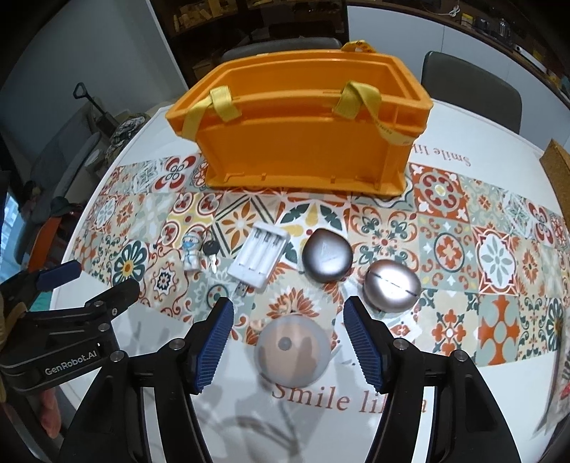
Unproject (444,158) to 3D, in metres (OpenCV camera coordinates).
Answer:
(0.271, -0.151, 0.290)

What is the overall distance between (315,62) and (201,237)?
0.314 meters

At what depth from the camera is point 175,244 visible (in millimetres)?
292

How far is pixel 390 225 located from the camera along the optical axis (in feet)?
0.829

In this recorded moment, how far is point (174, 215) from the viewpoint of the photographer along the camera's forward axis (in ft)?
1.038

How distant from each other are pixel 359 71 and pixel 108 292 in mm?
402

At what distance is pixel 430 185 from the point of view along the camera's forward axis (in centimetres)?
27.0

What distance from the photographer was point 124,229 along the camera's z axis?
33.1cm

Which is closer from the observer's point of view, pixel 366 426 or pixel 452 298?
pixel 366 426

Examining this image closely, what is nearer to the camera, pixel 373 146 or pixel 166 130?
pixel 373 146

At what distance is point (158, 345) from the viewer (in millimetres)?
229

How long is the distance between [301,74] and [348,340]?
1.247 feet

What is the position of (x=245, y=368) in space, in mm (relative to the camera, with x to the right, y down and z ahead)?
(-45, 132, 207)

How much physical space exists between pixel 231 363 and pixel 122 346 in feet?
0.620

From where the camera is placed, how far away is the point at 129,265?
0.290 metres

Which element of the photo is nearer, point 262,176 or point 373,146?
point 373,146

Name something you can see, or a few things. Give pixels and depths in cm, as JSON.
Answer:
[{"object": "pale round dome", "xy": [293, 350], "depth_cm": 17.9}]

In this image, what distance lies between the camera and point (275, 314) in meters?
0.229
